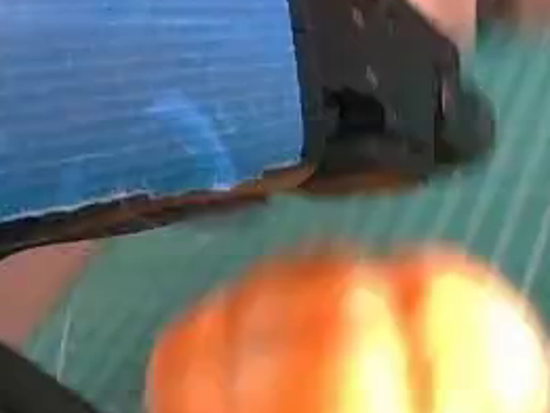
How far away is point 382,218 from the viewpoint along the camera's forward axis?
9.30 inches

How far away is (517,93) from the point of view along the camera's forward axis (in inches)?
10.36

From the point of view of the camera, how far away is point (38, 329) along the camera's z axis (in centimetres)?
25.1

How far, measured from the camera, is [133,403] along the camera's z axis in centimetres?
21.0

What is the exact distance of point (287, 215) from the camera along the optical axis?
0.252 metres

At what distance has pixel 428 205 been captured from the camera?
234 mm
